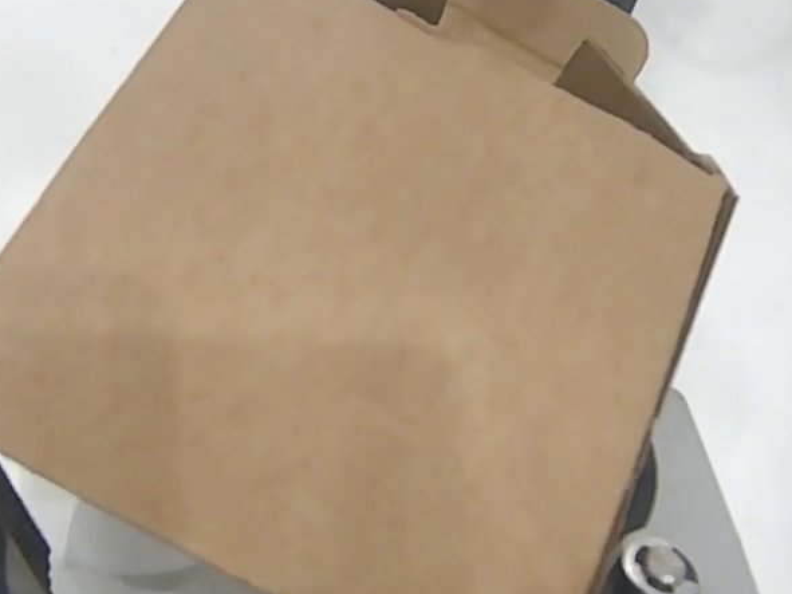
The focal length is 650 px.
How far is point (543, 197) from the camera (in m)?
0.09
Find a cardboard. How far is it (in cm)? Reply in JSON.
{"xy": [351, 298], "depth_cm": 7.8}
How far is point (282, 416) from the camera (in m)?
0.07
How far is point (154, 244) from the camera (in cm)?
7.7
